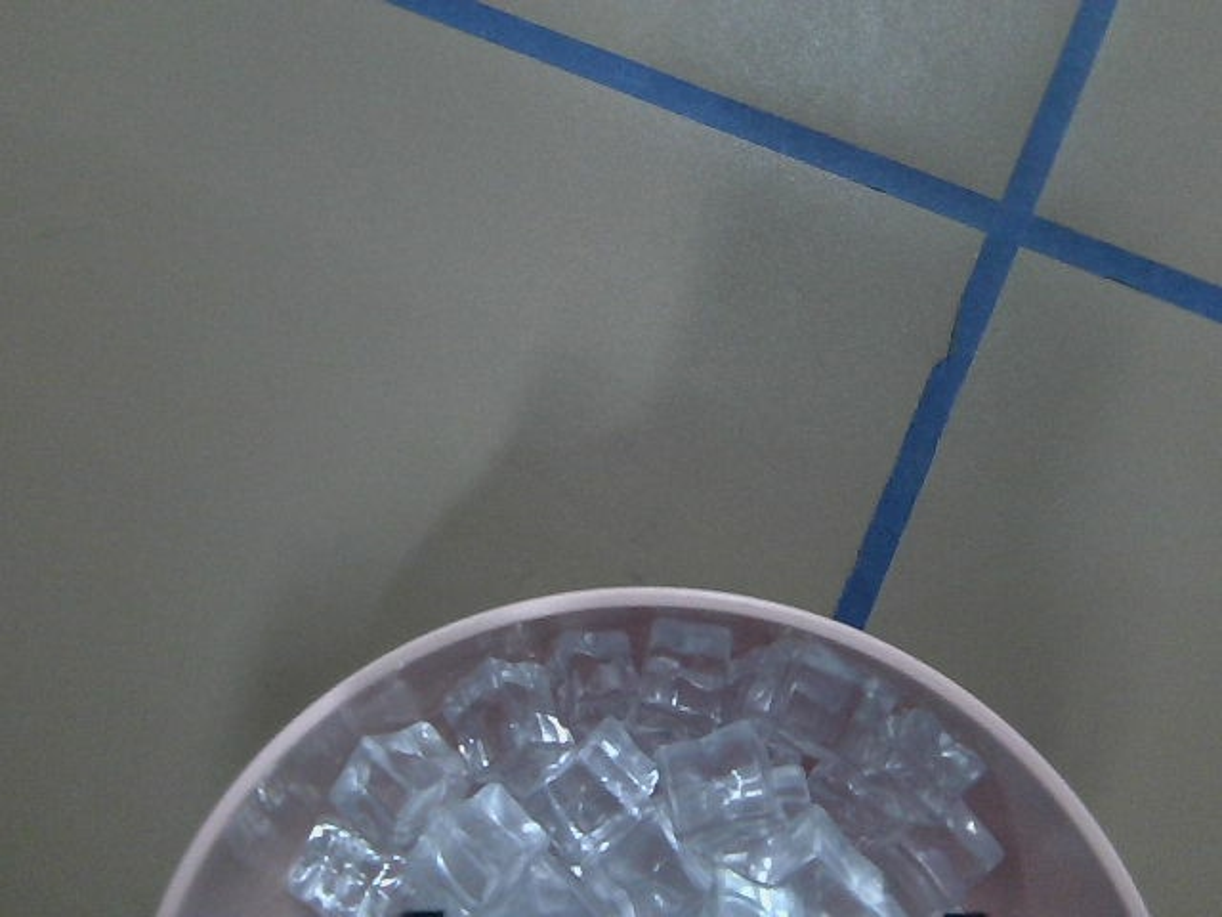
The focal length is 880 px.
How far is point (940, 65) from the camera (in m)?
0.263
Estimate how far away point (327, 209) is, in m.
0.269
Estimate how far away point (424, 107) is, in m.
0.268
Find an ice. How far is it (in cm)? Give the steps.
Location: (401, 774)
Endpoints: (360, 741), (427, 814)
Apparent span = √((427 − 360)² + (814 − 741)²) = 99 px
True span ≈ 2.5 cm
Distance = focal length × true span ÷ apparent span = 880 × 2.5 ÷ 99 = 22.2 cm
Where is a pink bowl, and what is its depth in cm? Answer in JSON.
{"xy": [1062, 868], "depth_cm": 17.7}
